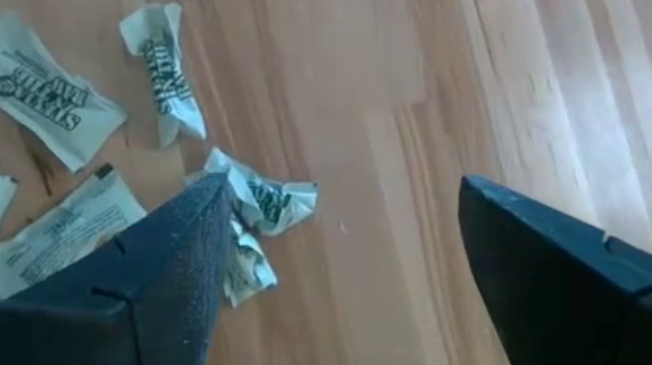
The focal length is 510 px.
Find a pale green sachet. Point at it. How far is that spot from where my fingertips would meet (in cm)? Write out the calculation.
Where the fingertips would meet: at (352, 194), depth ≈ 10.9 cm
Pale green sachet: at (17, 79), depth ≈ 18.7 cm
Ahead = object depth - fingertip depth = 18.7 - 10.9 = 7.8 cm
Right of the fingertips ≈ -11.7 cm
Down from the fingertips ≈ -2.9 cm
Straight-line distance = √(ahead² + right² + down²) = √(7.8² + (-11.7)² + (-2.9)²) = 14.4 cm
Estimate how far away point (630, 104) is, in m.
0.32
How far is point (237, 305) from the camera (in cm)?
21.0
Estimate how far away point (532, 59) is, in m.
0.29
